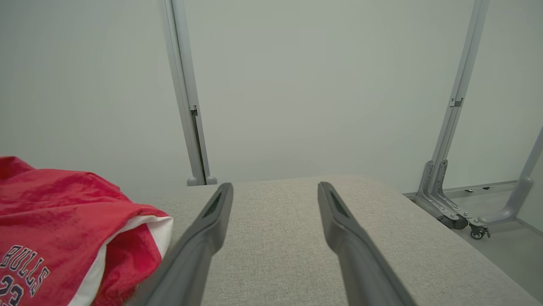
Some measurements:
In this image, the depth of the spot at x=346, y=192 is roughly 42 cm.
In this image, the depth of the spot at x=303, y=44 is roughly 67 cm.
In this image, the depth of the spot at x=438, y=143 is roughly 89 cm.
In this image, the depth of the spot at x=496, y=196 is roughly 100 cm.
In this image, the depth of the spot at x=263, y=79 is roughly 70 cm.
In this image, the depth of the spot at x=46, y=158 is roughly 69 cm.
